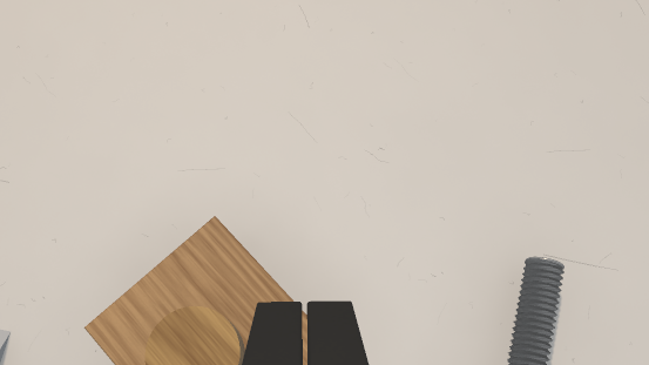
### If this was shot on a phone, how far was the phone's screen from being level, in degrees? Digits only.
19

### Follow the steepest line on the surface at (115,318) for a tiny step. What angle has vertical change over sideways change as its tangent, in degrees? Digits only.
0

